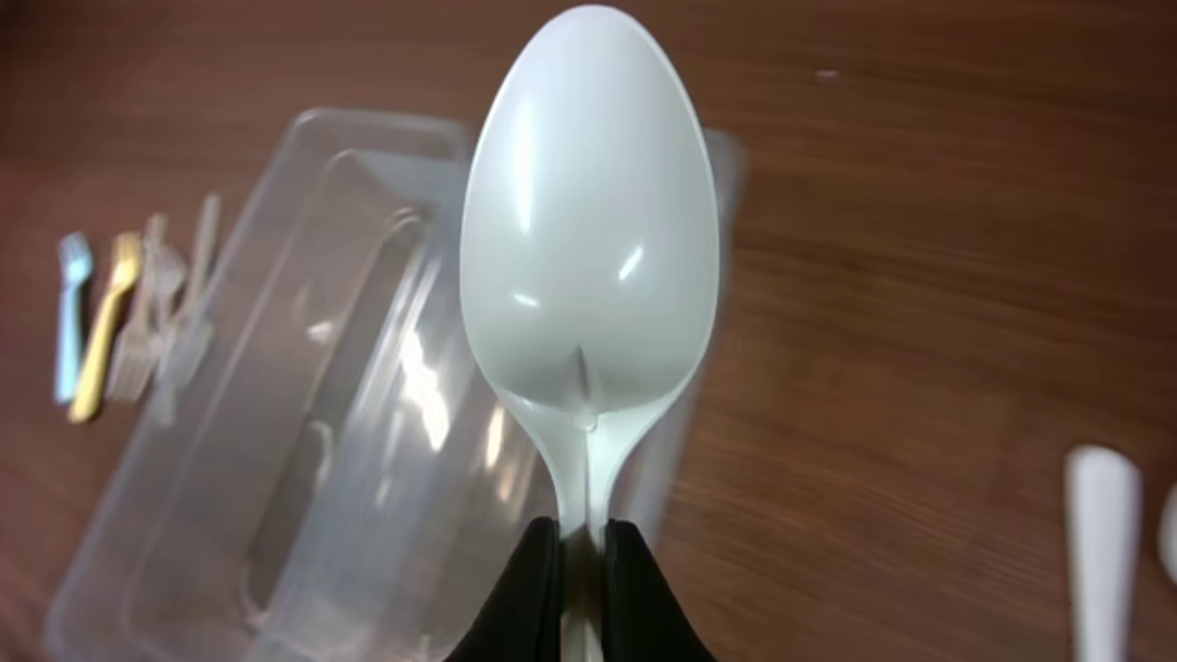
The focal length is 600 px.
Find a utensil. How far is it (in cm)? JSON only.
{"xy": [129, 251], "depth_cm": 50.4}
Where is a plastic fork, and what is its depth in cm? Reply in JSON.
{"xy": [76, 258], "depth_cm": 51.9}
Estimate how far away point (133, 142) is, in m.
0.554
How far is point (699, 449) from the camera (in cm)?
32.2
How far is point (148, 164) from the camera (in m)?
0.537
